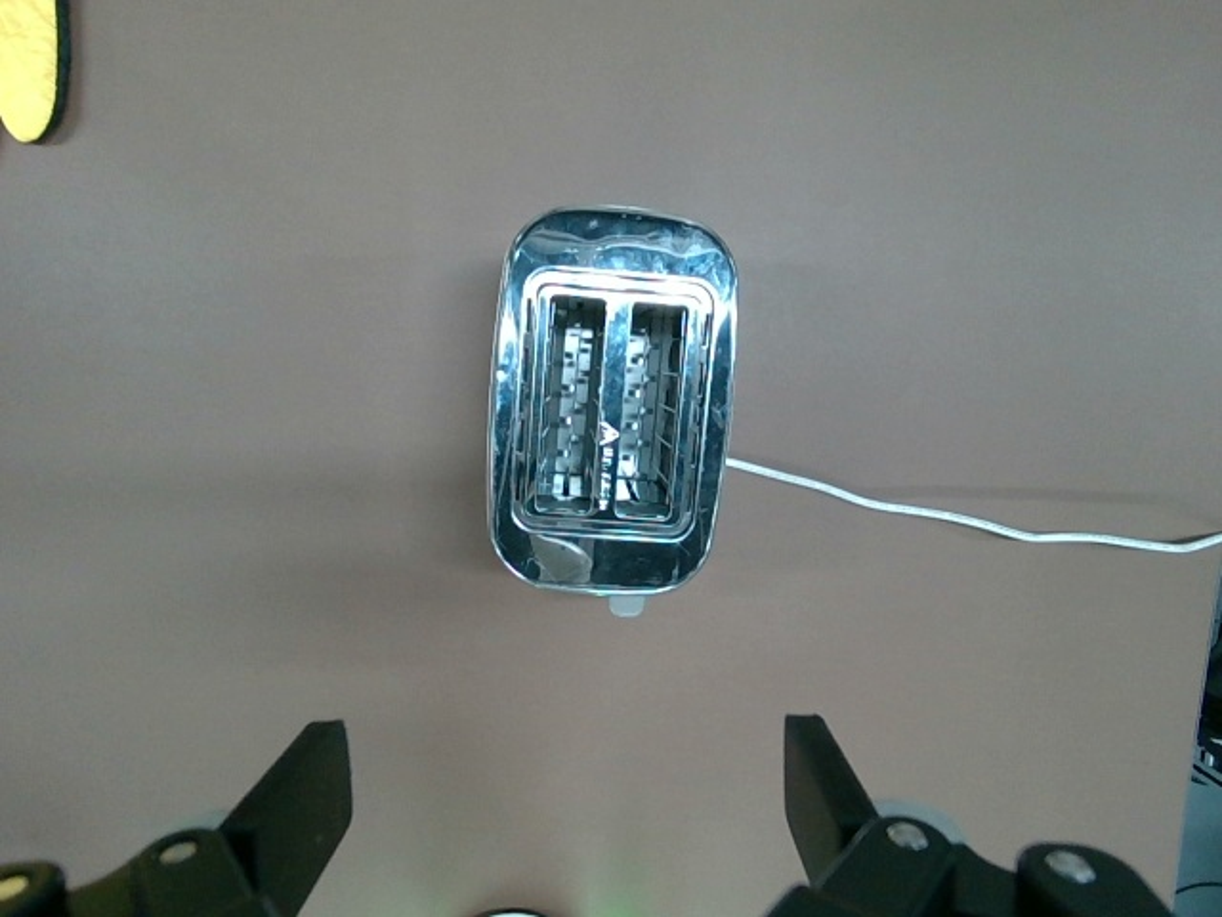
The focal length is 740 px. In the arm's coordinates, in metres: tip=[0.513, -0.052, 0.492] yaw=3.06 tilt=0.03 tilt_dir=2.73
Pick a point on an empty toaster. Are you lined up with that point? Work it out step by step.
Empty toaster: pixel (611, 426)
Going straight down, the gripper lands at: (579, 485)
Gap right in the picture ≈ 0.022 m
Gap up in the picture ≈ 0.042 m
Picture right, in the arm's axes = (cos(yaw), sin(yaw)) = (cos(3.06), sin(3.06)) = (-0.997, 0.082)
Picture up, in the arm's axes = (-sin(yaw), cos(yaw)) = (-0.082, -0.997)
Move = gap right · picture right + gap up · picture up = 0.022 · (-0.997, 0.082) + 0.042 · (-0.082, -0.997) = (-0.025, -0.040) m
New position = tip + move = (0.513, -0.052) + (-0.025, -0.040) = (0.488, -0.092) m
Distance to move = √((-0.025)² + (-0.040)²) = 0.047 m
Lined up (within 0.02 m)? 0.047 ≥ 0.02, so no
